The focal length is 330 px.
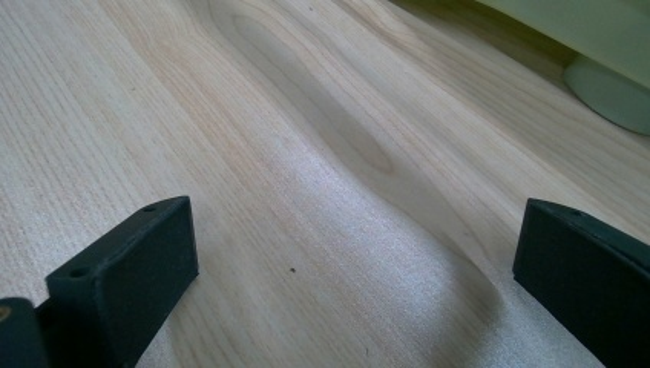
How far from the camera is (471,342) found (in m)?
0.10

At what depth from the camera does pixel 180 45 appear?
0.14m

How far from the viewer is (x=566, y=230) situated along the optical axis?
0.07 metres

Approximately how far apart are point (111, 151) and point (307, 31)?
0.10m

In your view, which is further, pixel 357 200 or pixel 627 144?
pixel 627 144

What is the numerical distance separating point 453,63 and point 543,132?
49 millimetres

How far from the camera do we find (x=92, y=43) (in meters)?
0.14

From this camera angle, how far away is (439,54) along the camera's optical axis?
0.15 metres

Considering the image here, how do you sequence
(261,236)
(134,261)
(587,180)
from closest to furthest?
(134,261) → (261,236) → (587,180)

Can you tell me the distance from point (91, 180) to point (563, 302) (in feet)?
0.45

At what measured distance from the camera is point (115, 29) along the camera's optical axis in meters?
0.14

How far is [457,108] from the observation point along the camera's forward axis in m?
0.14

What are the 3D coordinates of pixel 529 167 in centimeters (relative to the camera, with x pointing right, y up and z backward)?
(8.0, 0.7, -12.8)

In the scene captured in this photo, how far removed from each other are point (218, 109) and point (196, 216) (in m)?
0.04

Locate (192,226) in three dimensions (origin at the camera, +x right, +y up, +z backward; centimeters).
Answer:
(-3.2, -1.0, -8.2)

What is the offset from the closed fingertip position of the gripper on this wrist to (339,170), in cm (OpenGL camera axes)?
(-0.3, 1.3, -0.7)

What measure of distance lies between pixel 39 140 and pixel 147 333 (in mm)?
90

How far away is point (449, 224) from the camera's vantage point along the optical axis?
113 mm

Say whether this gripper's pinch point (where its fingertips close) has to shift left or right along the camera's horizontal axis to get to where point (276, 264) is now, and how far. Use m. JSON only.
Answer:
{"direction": "left", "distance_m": 0.023}

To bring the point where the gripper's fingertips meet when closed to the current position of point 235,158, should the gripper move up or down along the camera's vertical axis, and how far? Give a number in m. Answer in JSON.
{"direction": "up", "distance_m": 0.017}

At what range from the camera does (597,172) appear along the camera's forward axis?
13.0cm

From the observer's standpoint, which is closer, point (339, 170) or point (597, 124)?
point (339, 170)

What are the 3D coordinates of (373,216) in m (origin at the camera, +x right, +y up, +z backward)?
(0.017, -0.011, -0.112)

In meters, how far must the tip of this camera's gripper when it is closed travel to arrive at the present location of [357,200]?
0.005

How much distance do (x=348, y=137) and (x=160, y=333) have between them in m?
0.09

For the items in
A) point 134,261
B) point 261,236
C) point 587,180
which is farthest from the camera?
point 587,180

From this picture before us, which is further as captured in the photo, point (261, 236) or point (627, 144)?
point (627, 144)
